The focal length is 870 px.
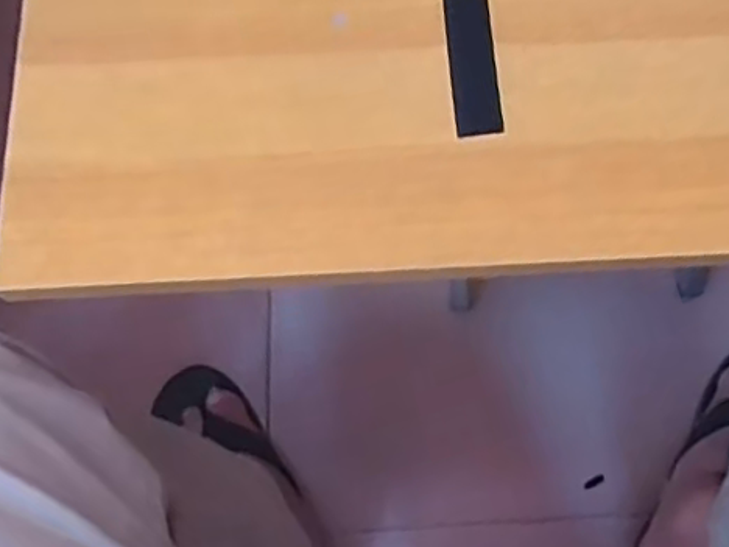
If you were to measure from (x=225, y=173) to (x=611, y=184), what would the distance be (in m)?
0.155

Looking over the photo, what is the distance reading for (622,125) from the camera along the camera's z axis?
344mm

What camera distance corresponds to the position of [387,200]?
13.72 inches

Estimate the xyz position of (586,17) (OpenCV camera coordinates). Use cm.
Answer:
(9.5, -10.9, 36.2)

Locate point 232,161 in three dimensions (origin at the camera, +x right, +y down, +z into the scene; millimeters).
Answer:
(-53, -46, 362)

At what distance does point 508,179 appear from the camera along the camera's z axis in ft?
1.125

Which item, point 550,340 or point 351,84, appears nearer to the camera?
point 351,84

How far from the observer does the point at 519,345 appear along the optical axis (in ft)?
2.697

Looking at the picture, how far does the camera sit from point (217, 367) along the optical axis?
2.743ft

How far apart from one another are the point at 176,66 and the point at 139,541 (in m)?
0.197

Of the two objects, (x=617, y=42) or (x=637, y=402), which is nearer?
(x=617, y=42)

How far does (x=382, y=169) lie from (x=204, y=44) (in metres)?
0.095

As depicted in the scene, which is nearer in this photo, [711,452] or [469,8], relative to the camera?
[469,8]

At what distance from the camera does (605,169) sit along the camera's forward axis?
0.339m

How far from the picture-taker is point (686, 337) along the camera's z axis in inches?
32.18

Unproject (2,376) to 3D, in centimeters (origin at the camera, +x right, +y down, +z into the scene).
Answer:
(-14.3, 4.1, 36.6)

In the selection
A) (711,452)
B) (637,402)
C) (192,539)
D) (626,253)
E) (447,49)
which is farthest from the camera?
(637,402)

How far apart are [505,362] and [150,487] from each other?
1.561ft

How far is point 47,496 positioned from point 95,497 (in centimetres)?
2.2

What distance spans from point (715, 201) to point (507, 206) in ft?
0.271

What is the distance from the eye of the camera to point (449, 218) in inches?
13.44

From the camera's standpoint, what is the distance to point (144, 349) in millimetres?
822

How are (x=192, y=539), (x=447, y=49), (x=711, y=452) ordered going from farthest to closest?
(x=711, y=452)
(x=192, y=539)
(x=447, y=49)
